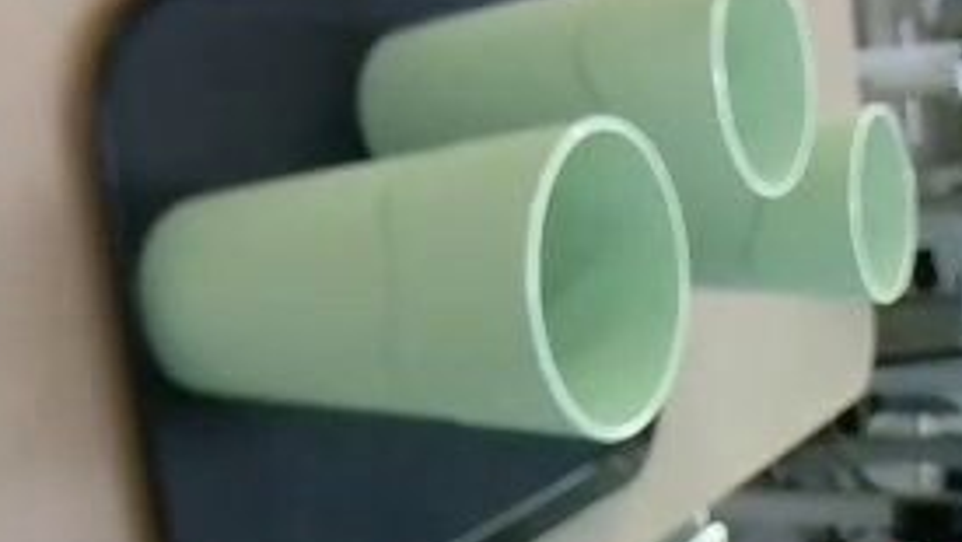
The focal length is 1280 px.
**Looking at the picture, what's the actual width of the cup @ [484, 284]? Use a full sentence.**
The cup @ [484, 284] has a width of 0.070 m.

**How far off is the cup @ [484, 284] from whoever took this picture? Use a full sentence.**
The cup @ [484, 284] has a depth from the camera of 0.308 m.

